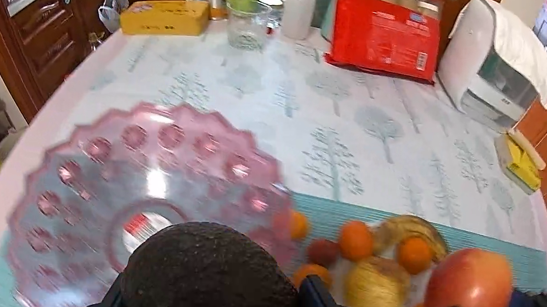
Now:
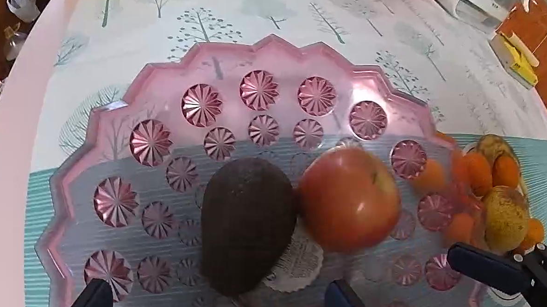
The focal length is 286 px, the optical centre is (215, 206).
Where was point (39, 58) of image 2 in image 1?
[82, 80]
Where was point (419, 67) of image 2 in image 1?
[364, 147]
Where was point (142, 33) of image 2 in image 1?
[146, 84]
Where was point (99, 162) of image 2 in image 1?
[69, 151]
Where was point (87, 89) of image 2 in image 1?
[98, 112]
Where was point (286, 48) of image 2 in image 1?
[191, 112]
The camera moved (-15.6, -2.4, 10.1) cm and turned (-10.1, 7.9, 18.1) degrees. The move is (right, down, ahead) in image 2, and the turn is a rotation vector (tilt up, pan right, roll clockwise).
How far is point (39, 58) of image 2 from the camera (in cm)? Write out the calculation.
Match in image 1: (82, 80)
Lens distortion: too large to triangulate
Depth ≈ 26.5 cm
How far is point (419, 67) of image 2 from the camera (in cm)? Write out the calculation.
Match in image 1: (364, 147)
Lens distortion: too large to triangulate
Depth ≈ 27.7 cm
